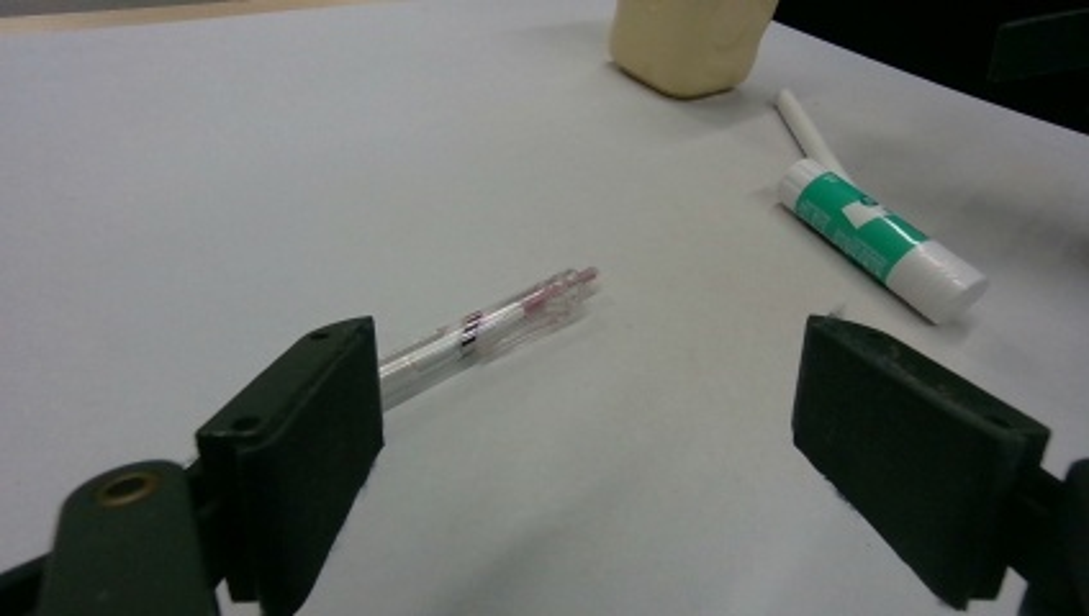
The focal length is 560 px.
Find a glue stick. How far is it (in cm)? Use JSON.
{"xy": [905, 260], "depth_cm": 23.1}
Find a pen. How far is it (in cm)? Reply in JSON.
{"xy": [538, 309], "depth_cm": 20.7}
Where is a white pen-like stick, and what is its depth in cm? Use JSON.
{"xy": [802, 129], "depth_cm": 34.9}
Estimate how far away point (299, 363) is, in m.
0.077
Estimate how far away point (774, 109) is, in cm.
39.2
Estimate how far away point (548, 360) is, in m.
0.190
